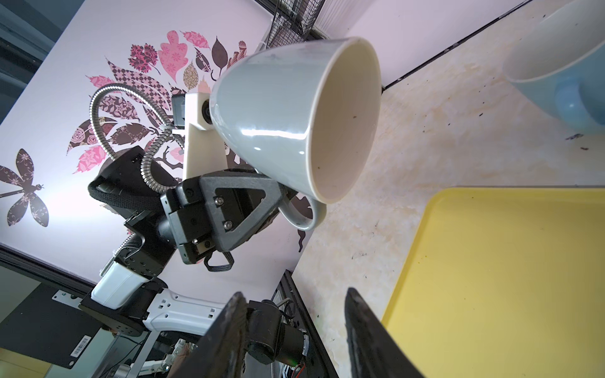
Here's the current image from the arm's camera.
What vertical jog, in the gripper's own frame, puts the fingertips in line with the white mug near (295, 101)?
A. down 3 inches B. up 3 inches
B
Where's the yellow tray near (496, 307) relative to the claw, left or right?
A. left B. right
B
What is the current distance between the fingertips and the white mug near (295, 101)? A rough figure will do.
3 inches.
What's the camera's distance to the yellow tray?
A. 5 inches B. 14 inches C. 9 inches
C
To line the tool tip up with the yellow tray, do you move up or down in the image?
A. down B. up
A
